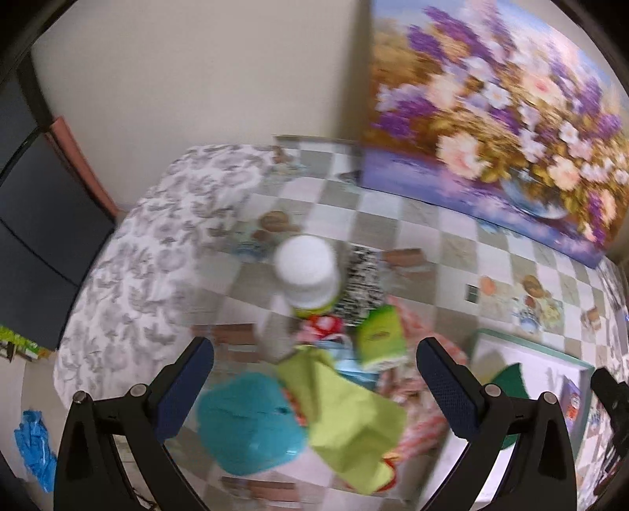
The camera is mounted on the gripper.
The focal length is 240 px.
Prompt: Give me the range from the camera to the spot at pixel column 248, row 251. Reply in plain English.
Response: Looking through the camera, the spot at pixel column 248, row 251 is about 34.0 cm away.

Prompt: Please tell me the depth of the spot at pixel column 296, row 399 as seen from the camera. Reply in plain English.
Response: Along the camera's viewing axis, the spot at pixel column 296, row 399 is 21.7 cm out.

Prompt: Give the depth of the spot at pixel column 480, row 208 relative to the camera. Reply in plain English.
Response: In this image, the depth of the spot at pixel column 480, row 208 is roughly 32.1 cm.

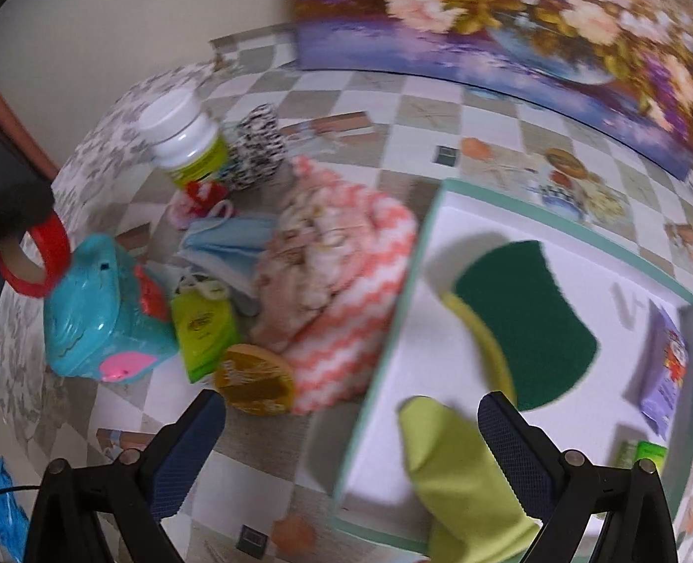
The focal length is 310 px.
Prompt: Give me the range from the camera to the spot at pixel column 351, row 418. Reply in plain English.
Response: Looking through the camera, the spot at pixel column 351, row 418 is about 17.3 cm away.

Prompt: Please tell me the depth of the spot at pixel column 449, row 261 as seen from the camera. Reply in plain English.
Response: Along the camera's viewing axis, the spot at pixel column 449, row 261 is 20.2 cm out.

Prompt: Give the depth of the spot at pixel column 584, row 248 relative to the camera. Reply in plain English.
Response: In this image, the depth of the spot at pixel column 584, row 248 is roughly 18.5 cm.

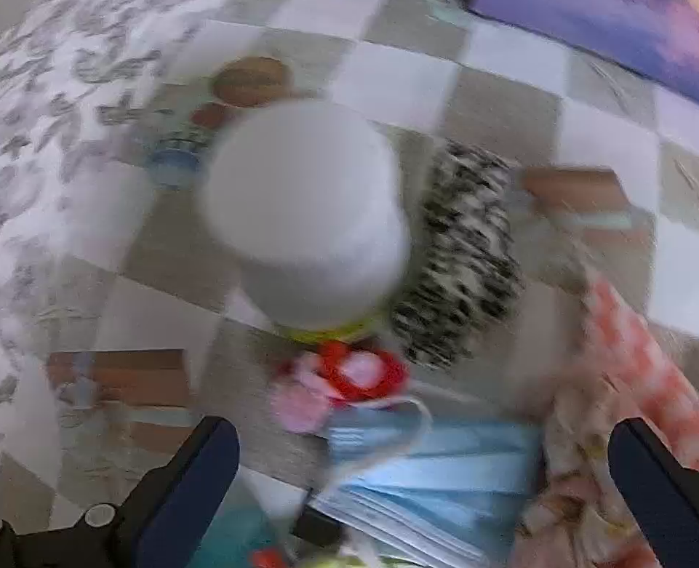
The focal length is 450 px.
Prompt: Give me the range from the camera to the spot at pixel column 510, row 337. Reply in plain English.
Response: Looking through the camera, the spot at pixel column 510, row 337 is about 19.1 cm away.

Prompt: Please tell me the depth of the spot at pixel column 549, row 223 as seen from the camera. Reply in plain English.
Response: Along the camera's viewing axis, the spot at pixel column 549, row 223 is 20.6 cm out.

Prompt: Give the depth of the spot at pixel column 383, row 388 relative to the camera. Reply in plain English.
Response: In this image, the depth of the spot at pixel column 383, row 388 is roughly 16.1 cm.

